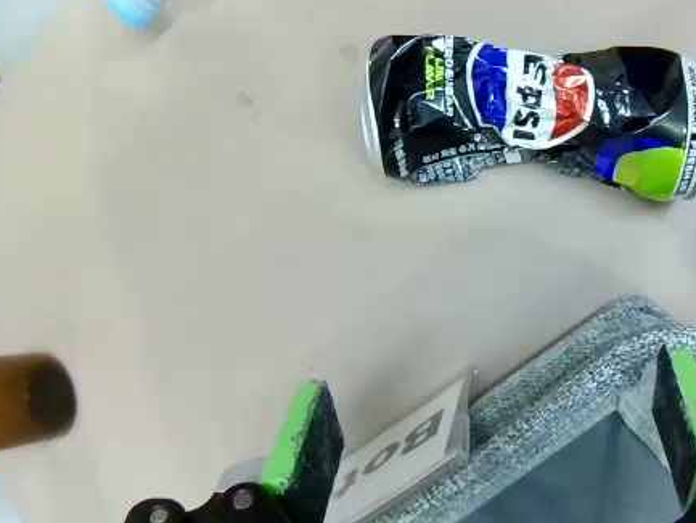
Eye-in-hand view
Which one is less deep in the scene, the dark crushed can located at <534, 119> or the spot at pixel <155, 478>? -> It looks like the dark crushed can located at <534, 119> is nearer.
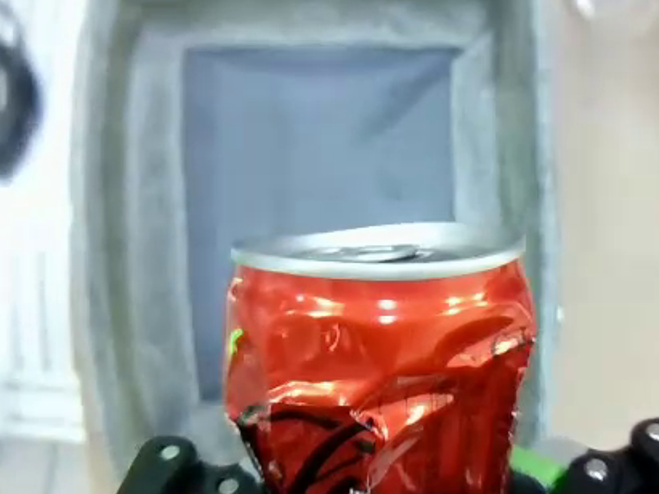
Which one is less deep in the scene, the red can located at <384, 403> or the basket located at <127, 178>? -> It looks like the red can is nearer.
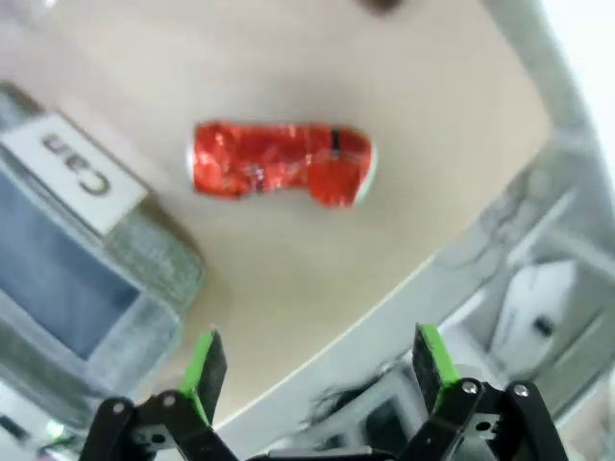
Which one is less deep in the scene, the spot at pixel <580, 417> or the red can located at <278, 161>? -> It looks like the red can located at <278, 161> is nearer.
